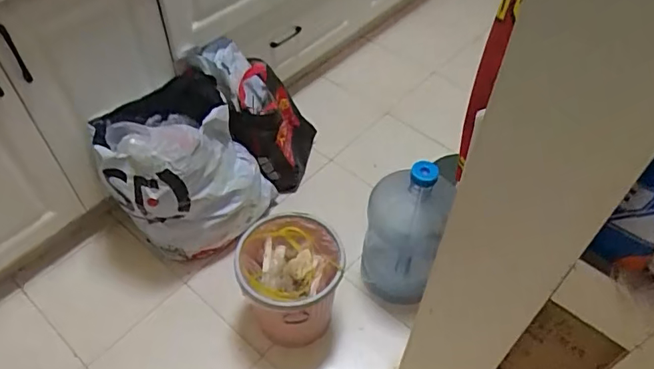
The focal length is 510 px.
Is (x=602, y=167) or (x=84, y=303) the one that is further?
(x=84, y=303)

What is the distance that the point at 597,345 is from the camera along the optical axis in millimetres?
587

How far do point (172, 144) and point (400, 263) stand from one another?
591 millimetres

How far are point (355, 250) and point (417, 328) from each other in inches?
22.17

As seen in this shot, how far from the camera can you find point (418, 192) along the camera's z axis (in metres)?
1.132

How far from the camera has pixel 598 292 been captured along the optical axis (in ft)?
1.634

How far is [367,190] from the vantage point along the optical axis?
1573 millimetres

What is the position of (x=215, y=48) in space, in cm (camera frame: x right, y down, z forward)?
(-30.6, -37.4, 140.8)

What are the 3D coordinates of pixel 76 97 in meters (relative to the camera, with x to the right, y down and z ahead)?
(-0.576, -0.200, 1.175)

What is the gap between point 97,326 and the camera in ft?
4.616

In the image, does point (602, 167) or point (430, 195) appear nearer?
point (602, 167)

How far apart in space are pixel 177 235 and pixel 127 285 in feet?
0.963

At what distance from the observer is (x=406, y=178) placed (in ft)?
3.890

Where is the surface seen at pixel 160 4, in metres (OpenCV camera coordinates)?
(-0.404, -0.437, 1.240)

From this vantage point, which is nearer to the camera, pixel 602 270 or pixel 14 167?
pixel 602 270

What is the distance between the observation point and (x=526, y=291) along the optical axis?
87.1 centimetres

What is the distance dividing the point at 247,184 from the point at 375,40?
2.948ft

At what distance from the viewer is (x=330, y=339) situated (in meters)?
1.298

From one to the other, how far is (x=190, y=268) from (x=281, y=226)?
364 mm

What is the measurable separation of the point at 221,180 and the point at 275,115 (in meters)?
0.231

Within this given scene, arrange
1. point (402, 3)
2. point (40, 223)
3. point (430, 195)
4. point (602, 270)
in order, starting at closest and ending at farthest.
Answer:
point (602, 270), point (430, 195), point (40, 223), point (402, 3)

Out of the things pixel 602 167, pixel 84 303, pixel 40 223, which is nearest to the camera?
pixel 602 167

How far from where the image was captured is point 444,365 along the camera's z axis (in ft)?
3.407
